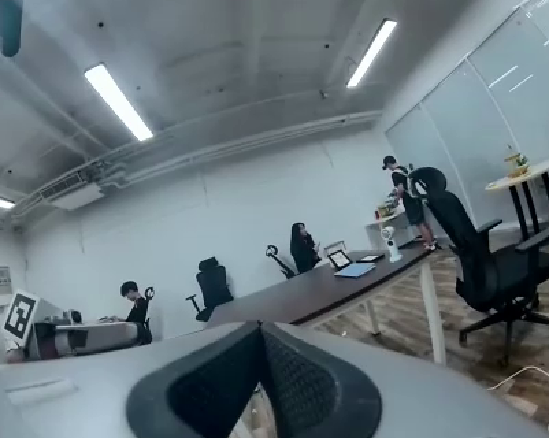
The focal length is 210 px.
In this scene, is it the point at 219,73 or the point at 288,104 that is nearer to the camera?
the point at 219,73

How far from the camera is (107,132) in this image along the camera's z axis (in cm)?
260.2

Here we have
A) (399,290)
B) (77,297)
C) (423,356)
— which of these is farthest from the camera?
(77,297)

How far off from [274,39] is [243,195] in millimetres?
2569

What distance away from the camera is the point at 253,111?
3.68m

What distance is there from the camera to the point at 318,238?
3.62m

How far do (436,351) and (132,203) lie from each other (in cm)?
435.9

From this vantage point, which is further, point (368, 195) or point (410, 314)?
point (368, 195)

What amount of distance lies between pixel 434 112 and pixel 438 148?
590 mm

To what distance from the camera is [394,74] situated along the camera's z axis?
3085mm

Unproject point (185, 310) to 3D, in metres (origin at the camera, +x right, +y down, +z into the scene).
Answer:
(-1.465, 1.516, 3.088)

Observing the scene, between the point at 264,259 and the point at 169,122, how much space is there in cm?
298.3

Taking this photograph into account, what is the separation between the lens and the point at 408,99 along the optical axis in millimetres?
3072

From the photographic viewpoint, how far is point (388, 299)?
2120mm

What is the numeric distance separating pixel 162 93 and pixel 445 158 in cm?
464.0

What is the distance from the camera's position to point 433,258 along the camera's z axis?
2.69 m

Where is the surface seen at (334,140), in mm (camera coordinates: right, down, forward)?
(1252, -1624, 4067)

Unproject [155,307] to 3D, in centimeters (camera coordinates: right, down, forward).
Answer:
(-199.4, 149.4, 301.5)

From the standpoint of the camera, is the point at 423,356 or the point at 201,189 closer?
the point at 423,356

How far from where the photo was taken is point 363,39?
2.65m

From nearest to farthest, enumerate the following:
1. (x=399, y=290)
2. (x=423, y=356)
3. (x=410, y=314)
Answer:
(x=423, y=356) < (x=410, y=314) < (x=399, y=290)

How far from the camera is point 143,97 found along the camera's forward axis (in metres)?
2.52

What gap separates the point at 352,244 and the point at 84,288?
5.07 m
